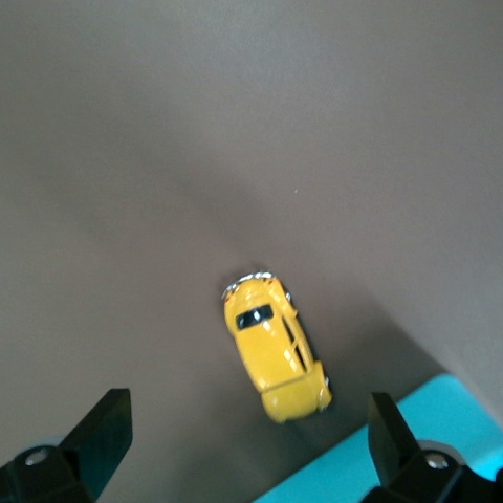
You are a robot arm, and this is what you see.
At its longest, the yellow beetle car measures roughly four inches.
